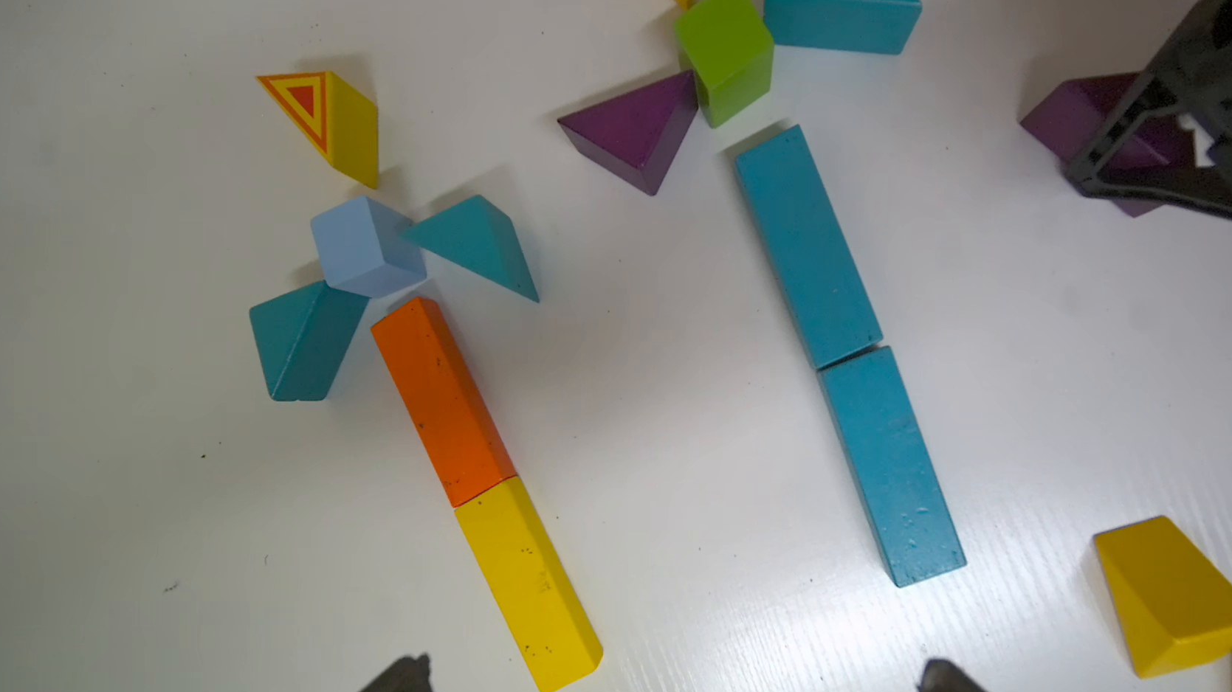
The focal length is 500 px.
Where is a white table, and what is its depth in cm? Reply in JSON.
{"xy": [1041, 423], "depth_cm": 20.6}
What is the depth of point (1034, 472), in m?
0.21
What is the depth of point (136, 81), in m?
0.26
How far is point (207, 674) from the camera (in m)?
0.27
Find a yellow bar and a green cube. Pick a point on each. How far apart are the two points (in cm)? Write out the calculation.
Yellow bar: pixel (531, 584), depth ≈ 22.4 cm
Green cube: pixel (723, 48), depth ≈ 18.9 cm
Offset across the image ≈ 22.1 cm
Depth offset = 22.4 - 18.9 = 3.5 cm
Distance = √(offset across the image² + depth offset²) = √(22.1² + 3.5²) = 22.4 cm
